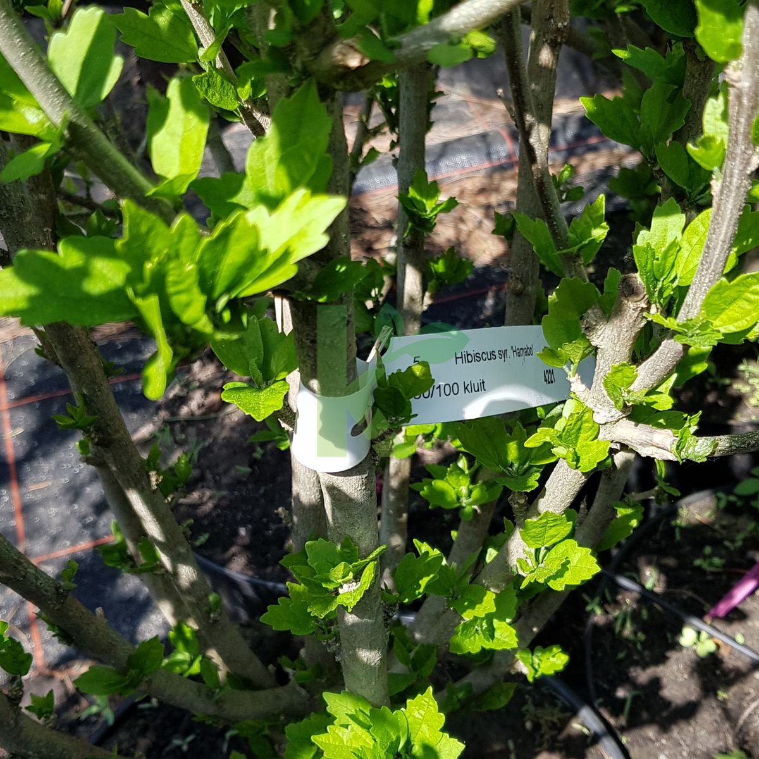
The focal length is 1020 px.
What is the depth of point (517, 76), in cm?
52.6
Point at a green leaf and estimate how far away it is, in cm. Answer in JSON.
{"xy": [291, 149], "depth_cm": 40.2}
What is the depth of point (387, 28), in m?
0.404
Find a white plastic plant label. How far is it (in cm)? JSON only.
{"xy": [481, 372], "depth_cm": 58.5}
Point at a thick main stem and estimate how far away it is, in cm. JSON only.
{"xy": [354, 482], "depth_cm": 53.8}
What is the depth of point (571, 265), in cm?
54.8
